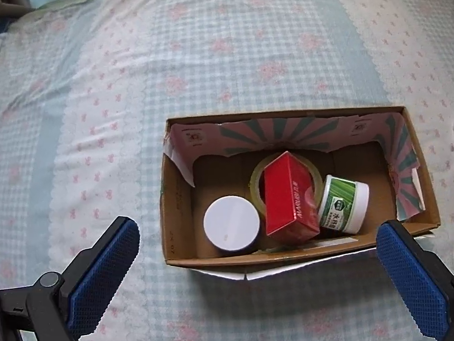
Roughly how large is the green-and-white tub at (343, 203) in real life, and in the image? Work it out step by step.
Actual size ≈ 6.6 cm
Opposite edges: (338, 232), (349, 180)
Apparent size = √((349 - 338)² + (232 - 180)²) = 53 px
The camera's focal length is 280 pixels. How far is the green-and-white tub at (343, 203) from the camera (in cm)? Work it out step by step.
Distance = focal length × actual size / apparent size = 280 × 6.6 / 53 = 34.9 cm
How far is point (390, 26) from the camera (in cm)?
54.0
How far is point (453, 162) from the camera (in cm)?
40.8
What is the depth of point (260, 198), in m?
0.35
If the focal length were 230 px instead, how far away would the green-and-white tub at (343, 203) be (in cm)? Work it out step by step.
Distance = focal length × actual size / apparent size = 230 × 6.6 / 53 = 28.6 cm
